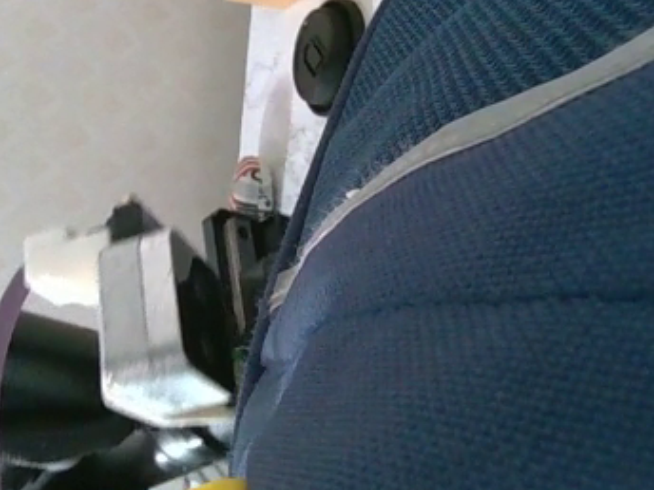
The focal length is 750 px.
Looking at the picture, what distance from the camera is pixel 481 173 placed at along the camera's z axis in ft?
0.27

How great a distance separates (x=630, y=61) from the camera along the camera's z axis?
0.242 feet

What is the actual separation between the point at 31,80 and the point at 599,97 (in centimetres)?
72.6

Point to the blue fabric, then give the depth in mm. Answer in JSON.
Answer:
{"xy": [586, 344], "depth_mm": 62}

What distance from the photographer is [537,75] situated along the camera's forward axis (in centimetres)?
8.3

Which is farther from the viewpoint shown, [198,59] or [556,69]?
[198,59]

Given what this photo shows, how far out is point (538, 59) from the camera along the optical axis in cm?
8.4

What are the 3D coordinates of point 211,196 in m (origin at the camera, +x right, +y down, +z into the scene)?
(-0.128, -0.054, 0.820)

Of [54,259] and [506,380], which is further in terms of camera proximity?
[54,259]

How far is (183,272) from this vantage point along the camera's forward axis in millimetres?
207

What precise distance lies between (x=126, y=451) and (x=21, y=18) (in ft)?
1.78

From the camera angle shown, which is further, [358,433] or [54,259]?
[54,259]

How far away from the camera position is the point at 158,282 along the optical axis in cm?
19.6

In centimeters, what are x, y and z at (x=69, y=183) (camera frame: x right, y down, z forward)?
(-26.2, -6.3, 74.5)

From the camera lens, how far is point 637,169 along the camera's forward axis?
0.217ft

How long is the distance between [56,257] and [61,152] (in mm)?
564

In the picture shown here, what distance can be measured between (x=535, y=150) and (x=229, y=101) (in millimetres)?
759

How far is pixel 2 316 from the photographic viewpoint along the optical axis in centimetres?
24.0
